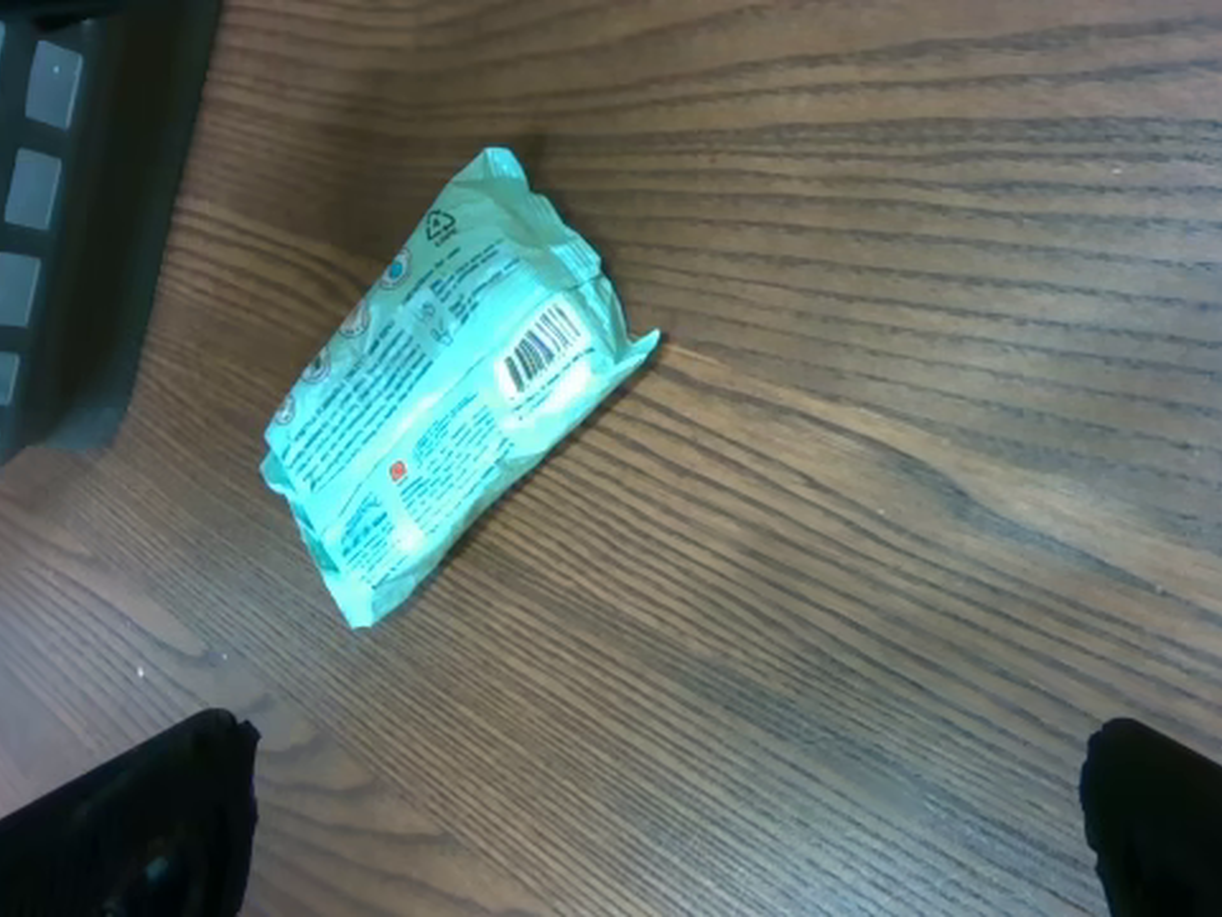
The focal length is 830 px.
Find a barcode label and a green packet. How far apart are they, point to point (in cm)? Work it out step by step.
Barcode label: pixel (553, 340), depth ≈ 21.4 cm
Green packet: pixel (479, 352), depth ≈ 22.5 cm
Difference across the image ≈ 2.2 cm
Depth difference = 22.5 − 21.4 = 1.1 cm
Distance = √(difference across the image² + depth difference²) = √(2.2² + 1.1²) = 2.5 cm
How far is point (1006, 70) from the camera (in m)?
0.180
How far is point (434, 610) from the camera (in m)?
0.260
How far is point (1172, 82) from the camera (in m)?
0.165
